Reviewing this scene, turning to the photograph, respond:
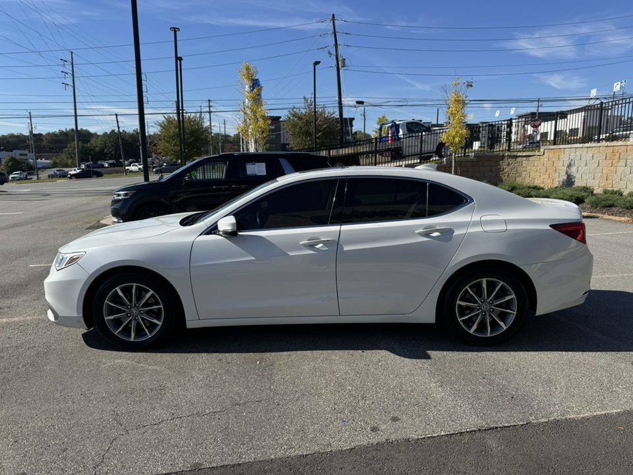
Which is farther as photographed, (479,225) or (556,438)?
(479,225)

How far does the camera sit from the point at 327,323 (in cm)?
435

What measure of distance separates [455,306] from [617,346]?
1475 millimetres

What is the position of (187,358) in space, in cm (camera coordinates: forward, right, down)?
(406, -109, 102)

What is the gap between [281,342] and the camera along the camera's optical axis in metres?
4.38

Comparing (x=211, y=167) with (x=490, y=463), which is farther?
(x=211, y=167)

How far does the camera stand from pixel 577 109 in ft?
53.9

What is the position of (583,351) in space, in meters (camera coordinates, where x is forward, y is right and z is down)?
(4.11, 2.29, 0.97)

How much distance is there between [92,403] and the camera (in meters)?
3.37

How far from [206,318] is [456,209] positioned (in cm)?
236

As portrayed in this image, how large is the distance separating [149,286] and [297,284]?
1261mm

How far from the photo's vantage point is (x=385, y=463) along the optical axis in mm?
2674

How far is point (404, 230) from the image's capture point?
160 inches

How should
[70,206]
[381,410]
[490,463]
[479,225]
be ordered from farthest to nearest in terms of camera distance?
[70,206]
[479,225]
[381,410]
[490,463]

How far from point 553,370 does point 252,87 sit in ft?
99.6

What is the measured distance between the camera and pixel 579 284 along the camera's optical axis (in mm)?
4203

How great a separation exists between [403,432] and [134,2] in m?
14.8

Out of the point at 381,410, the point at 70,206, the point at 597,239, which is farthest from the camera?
the point at 70,206

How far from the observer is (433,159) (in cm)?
2114

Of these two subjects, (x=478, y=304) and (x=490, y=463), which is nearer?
(x=490, y=463)

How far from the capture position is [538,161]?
17.8 m

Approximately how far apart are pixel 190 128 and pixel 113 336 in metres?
48.5

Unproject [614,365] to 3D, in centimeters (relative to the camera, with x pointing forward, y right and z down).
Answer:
(382, 237, 102)
